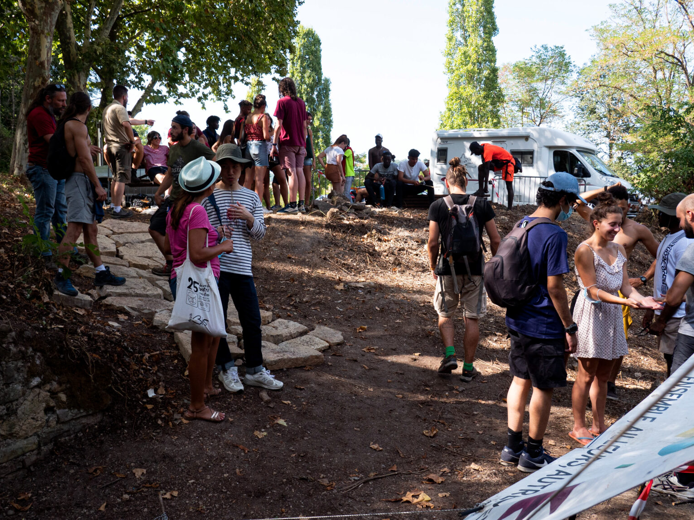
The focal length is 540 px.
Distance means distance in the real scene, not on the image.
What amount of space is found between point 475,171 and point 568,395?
11669 mm

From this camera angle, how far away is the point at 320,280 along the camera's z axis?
7.96m

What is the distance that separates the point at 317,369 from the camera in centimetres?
527

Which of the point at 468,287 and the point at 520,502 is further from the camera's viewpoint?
the point at 468,287

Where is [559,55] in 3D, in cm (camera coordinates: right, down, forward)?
(1601, -1543, 4087)

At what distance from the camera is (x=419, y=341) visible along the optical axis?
21.5 feet

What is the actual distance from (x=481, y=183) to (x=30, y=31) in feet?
29.2

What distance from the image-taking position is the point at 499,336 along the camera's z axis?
705 centimetres

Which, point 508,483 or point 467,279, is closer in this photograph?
point 508,483

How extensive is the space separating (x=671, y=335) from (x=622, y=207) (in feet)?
3.70

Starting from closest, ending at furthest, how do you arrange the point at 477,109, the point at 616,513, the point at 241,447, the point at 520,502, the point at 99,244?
the point at 520,502
the point at 616,513
the point at 241,447
the point at 99,244
the point at 477,109

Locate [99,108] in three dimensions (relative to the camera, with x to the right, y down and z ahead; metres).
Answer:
(-7.54, -4.63, 16.66)

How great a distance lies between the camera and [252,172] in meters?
8.30

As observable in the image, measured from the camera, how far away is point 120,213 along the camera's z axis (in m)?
9.24

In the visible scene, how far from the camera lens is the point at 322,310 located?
7.05 m

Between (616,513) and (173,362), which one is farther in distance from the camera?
(173,362)

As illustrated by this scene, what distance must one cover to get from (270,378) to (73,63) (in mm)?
10587

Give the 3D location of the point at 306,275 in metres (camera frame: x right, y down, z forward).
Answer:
(-0.60, 0.22, 8.04)

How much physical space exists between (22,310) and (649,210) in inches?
524

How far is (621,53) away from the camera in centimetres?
2568

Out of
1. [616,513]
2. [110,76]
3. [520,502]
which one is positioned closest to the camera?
[520,502]

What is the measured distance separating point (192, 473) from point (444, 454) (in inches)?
71.6

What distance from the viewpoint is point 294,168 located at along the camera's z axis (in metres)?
9.49
